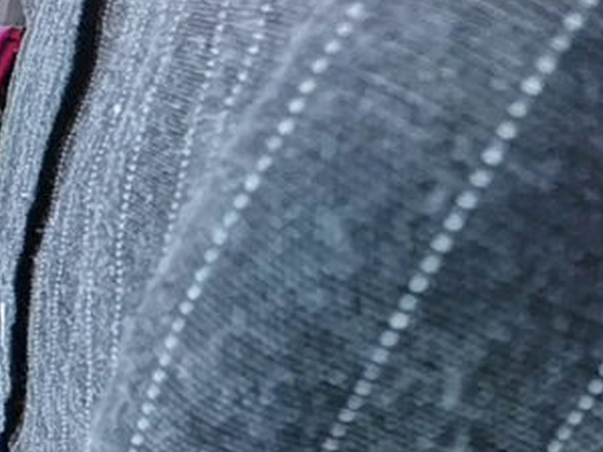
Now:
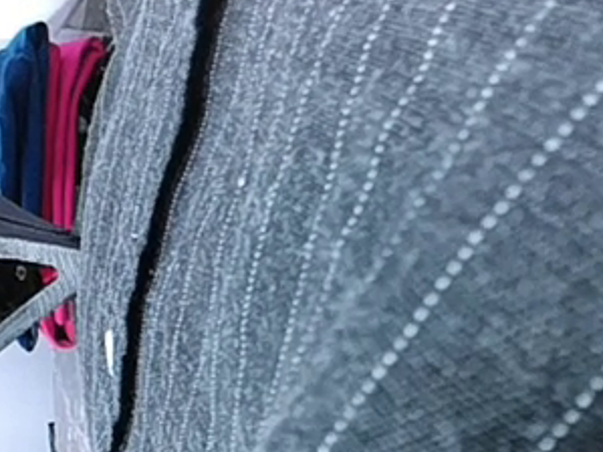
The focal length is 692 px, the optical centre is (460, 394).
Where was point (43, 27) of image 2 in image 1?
out of view
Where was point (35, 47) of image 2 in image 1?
out of view
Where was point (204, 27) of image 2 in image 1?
out of view
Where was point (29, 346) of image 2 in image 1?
out of view
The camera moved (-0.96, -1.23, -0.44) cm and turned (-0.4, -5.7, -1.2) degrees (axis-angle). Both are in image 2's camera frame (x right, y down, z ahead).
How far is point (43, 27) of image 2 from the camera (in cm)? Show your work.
Same point in image 1: out of view, so can't triangulate
Estimated depth ≈ 34.6 cm
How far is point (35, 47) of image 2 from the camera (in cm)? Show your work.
Same point in image 1: out of view, so can't triangulate
Estimated depth ≈ 34.6 cm
